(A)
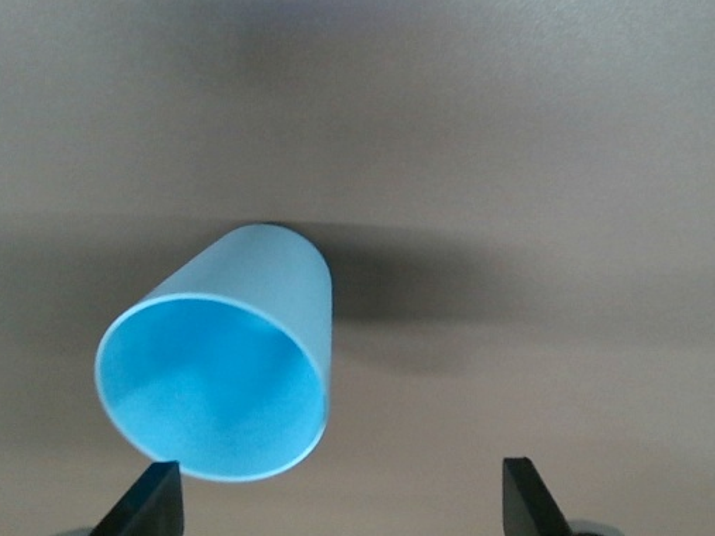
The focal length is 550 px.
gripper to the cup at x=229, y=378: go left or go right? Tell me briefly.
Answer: Left, as far as I can tell.
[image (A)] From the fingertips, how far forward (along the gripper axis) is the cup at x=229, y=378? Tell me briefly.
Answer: Estimated 66 mm.
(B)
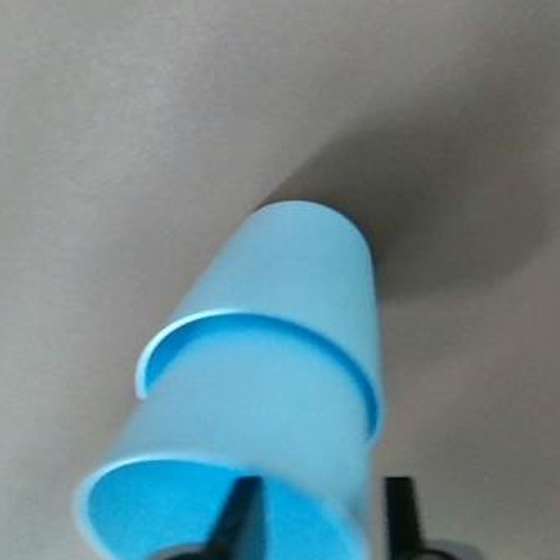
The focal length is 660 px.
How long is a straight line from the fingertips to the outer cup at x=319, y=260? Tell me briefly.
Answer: I'd put it at 78 mm.
